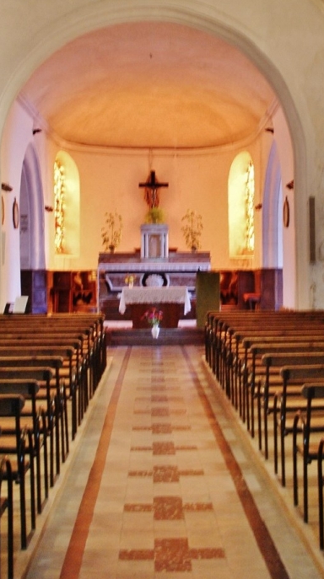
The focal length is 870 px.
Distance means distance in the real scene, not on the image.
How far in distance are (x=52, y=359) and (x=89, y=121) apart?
17.3m

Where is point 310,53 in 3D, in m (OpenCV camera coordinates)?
(2.53, -4.01, 14.43)

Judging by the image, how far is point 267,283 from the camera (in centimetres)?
2102

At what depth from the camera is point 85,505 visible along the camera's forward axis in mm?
5877

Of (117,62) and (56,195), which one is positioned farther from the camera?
(56,195)

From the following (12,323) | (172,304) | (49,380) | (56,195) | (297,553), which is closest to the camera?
(297,553)

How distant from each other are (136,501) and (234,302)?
1770 centimetres

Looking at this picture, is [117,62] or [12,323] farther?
[117,62]

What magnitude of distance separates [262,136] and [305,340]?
1358 centimetres

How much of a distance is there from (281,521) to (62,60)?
1426 cm

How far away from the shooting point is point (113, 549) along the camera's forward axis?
497 cm

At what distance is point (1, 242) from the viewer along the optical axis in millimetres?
15099

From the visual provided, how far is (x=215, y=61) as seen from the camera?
1882cm

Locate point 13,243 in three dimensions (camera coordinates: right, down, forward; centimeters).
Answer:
(-276, -86, 1646)

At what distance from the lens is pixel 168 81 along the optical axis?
21039 mm

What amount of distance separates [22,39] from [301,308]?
6656 millimetres

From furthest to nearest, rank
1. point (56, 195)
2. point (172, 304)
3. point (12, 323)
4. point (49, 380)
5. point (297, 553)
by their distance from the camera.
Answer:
point (56, 195) → point (172, 304) → point (12, 323) → point (49, 380) → point (297, 553)

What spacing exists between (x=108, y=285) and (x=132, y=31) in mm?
6576

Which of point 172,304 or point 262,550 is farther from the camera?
point 172,304

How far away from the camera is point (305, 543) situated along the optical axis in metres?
4.86

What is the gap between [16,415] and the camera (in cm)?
468

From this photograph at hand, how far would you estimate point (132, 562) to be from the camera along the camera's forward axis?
4.76 metres

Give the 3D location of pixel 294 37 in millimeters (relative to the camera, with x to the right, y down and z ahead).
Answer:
(2249, -4276, 14386)
